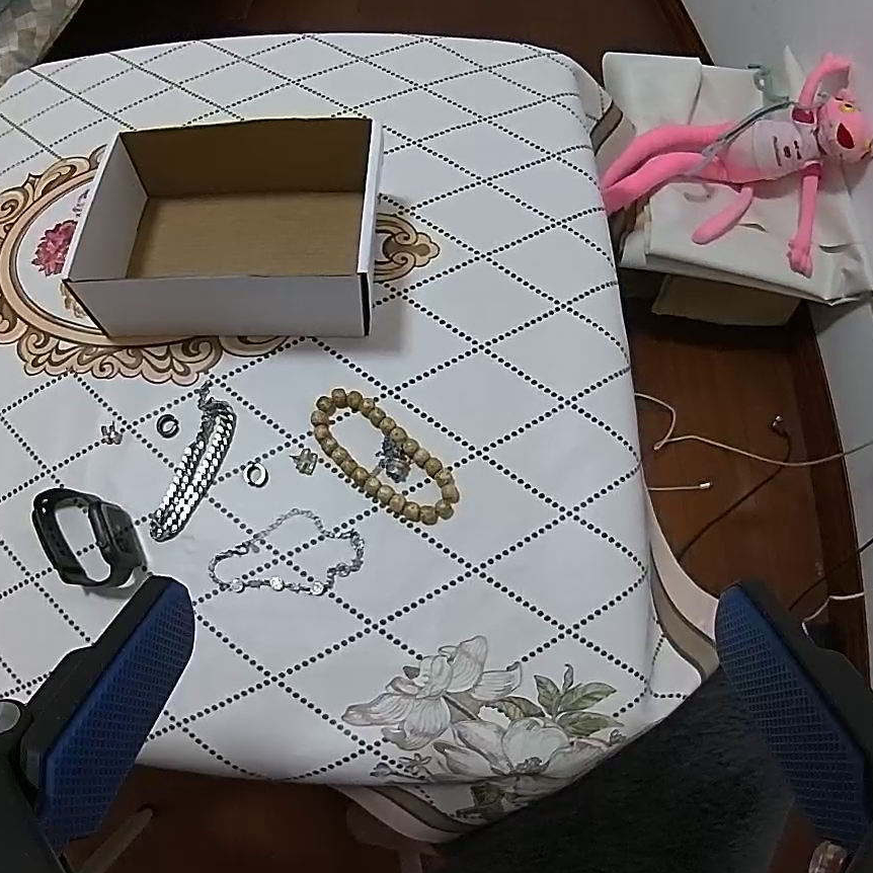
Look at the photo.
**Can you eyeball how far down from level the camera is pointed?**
72 degrees.

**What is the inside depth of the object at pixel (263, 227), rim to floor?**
67 millimetres.

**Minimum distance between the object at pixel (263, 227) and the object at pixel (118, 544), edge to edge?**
99 millimetres.

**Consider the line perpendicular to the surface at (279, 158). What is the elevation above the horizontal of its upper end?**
3 degrees.

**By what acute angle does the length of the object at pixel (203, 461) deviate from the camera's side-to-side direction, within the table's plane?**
72 degrees.

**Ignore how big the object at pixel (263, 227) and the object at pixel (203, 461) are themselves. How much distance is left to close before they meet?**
30 millimetres.

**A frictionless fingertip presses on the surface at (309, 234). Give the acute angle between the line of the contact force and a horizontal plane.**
88 degrees.

